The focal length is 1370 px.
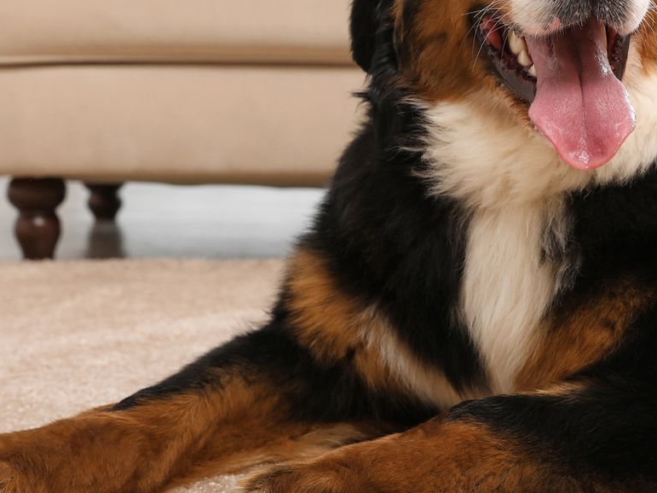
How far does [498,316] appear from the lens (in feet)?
5.58

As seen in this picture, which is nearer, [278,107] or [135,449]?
[135,449]

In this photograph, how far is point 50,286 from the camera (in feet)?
10.6

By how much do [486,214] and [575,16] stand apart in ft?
0.92

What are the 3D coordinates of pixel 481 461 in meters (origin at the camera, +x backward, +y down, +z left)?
(-1.43, 0.22, -0.16)

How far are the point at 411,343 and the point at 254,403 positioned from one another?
21 cm

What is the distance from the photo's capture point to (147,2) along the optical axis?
343 cm

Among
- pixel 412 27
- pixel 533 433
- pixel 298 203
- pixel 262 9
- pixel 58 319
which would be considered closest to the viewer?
pixel 533 433

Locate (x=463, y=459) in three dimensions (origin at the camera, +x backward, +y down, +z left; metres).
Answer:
(-1.43, 0.22, -0.14)

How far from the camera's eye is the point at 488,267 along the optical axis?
171cm

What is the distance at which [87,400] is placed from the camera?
211cm

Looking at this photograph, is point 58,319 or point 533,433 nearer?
point 533,433

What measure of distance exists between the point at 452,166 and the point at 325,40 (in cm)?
170

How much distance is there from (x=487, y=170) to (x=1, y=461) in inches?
26.2

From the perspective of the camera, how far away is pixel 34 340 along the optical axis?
2597mm

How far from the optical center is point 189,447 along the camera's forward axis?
1.63 m

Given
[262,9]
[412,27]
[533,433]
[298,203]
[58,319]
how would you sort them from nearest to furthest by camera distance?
[533,433] → [412,27] → [58,319] → [262,9] → [298,203]

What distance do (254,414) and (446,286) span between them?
282 mm

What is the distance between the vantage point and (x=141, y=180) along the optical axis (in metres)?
3.62

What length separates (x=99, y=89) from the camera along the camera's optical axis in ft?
11.6

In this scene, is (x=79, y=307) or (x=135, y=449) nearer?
(x=135, y=449)

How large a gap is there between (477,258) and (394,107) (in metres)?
0.23

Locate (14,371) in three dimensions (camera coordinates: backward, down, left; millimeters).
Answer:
(-2328, 202, 513)
